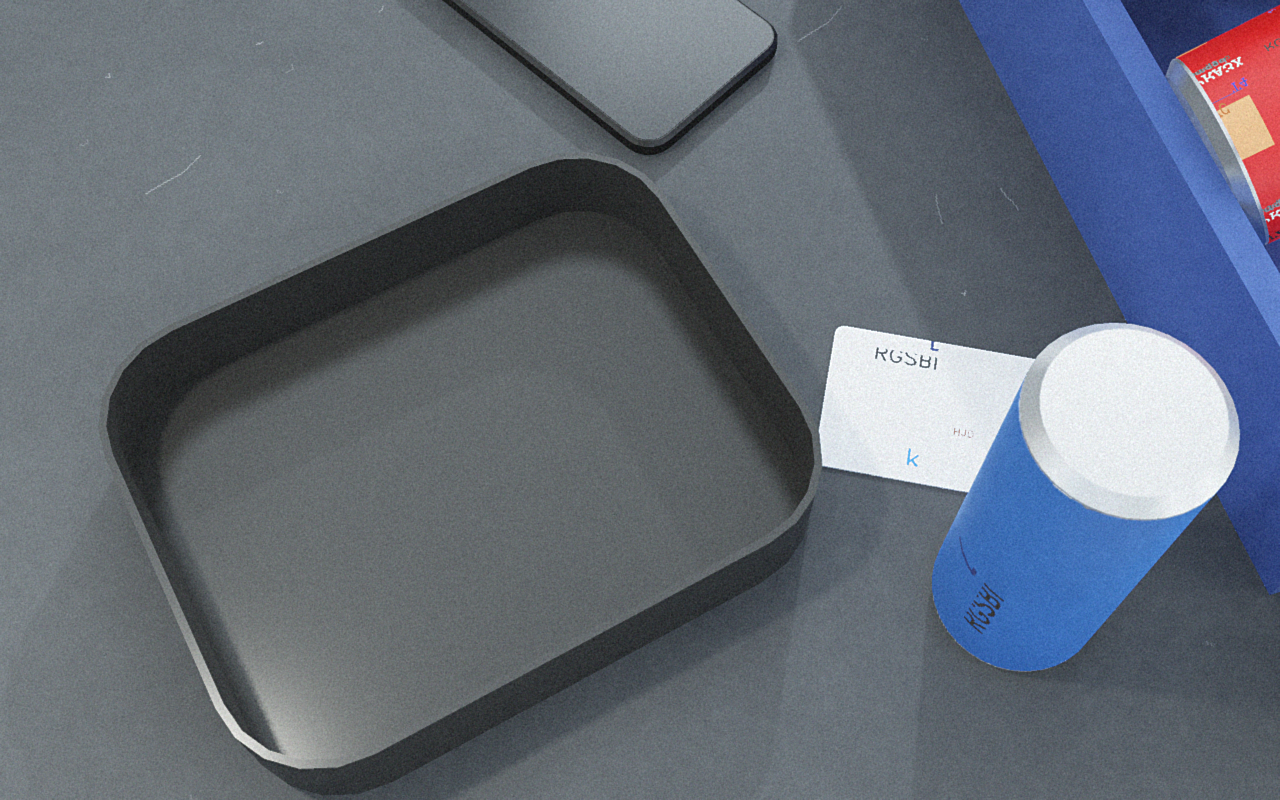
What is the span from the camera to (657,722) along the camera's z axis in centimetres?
46.9

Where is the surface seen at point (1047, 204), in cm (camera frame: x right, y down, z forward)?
(14.8, -7.1, 55.3)

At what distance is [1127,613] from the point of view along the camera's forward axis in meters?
0.484

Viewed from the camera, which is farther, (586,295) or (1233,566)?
(586,295)

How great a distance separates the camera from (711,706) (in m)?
0.471

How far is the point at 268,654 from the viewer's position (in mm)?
475

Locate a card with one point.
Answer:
(914, 407)

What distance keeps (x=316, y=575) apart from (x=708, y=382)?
144mm

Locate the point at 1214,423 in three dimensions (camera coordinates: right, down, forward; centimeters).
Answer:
(13.8, 0.6, 36.5)

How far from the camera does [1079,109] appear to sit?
522mm

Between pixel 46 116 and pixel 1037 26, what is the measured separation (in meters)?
0.365

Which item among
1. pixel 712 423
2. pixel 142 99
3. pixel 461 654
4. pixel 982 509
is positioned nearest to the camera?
pixel 982 509

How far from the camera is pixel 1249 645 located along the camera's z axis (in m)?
0.479

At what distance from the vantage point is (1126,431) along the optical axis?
0.364 m

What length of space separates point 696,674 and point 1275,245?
0.854 feet

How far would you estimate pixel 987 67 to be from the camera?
1.906 ft

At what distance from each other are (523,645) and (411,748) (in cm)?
5.2

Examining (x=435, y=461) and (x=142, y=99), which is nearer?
(x=435, y=461)
